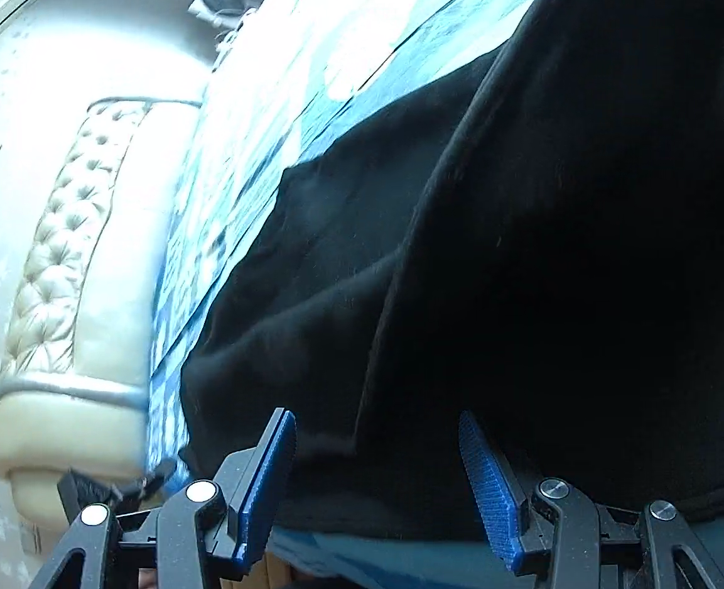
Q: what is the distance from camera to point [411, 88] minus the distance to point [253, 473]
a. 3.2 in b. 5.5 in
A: b
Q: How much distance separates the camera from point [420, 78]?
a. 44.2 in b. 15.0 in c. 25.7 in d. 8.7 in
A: d
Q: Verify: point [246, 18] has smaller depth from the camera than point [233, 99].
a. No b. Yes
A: a
